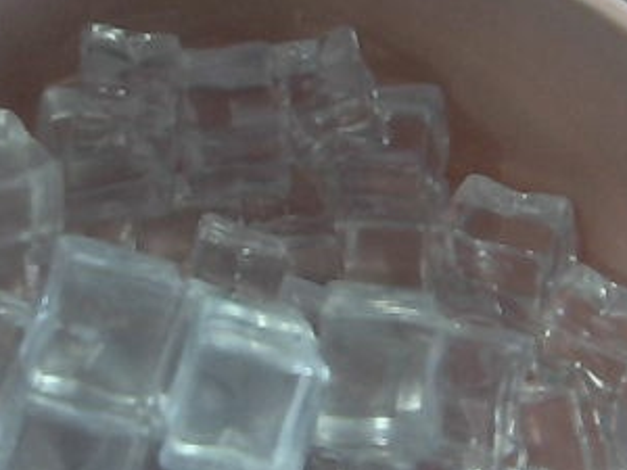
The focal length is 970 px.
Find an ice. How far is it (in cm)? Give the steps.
Location: (245, 391)
Edge pixels: (177, 374), (313, 419)
Size in the image = √((313 - 177)² + (419 - 374)²) = 143 px
True size ≈ 2.4 cm
Distance from the camera = focal length × true size / size in the image = 970 × 2.4 / 143 = 16.3 cm
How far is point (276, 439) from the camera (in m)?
0.16
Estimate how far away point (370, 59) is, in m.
0.18
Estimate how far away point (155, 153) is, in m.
0.18
